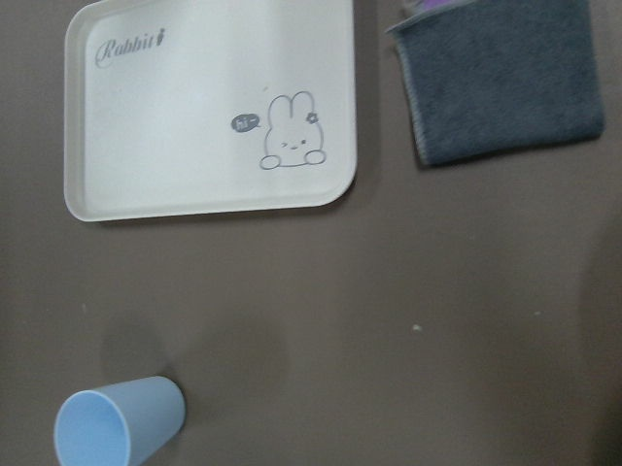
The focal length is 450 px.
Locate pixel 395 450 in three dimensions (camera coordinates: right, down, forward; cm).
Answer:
(6.4, 16.9, 34.5)

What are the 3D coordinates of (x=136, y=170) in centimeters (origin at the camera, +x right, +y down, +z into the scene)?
(-17.3, -6.0, 44.2)

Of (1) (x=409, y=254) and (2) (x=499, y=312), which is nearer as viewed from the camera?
(2) (x=499, y=312)

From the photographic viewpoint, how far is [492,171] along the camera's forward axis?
32.7cm

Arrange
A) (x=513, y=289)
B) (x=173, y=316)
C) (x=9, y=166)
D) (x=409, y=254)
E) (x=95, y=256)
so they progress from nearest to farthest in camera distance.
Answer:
(x=513, y=289)
(x=409, y=254)
(x=173, y=316)
(x=95, y=256)
(x=9, y=166)

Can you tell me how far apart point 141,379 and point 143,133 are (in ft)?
0.762

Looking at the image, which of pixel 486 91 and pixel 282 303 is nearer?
pixel 486 91

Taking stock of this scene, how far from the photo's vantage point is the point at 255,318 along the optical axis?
0.392 metres

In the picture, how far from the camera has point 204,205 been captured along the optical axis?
410 mm

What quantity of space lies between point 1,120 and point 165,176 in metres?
0.247

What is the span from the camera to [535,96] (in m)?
0.309

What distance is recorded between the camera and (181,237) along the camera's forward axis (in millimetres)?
422

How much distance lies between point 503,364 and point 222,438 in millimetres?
247

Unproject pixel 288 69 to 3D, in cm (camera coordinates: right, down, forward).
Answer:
(-2.1, -14.0, 38.6)

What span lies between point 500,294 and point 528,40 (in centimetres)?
18.0

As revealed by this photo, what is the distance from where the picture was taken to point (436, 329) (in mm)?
337

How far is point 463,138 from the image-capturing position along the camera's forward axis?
0.322 metres

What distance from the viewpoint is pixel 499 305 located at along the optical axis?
322mm

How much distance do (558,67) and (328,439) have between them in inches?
12.84

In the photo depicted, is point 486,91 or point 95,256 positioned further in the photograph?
point 95,256

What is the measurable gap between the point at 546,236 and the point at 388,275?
0.115 meters

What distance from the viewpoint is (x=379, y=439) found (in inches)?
13.76

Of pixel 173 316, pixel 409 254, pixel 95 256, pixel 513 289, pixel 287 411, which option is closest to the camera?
pixel 513 289
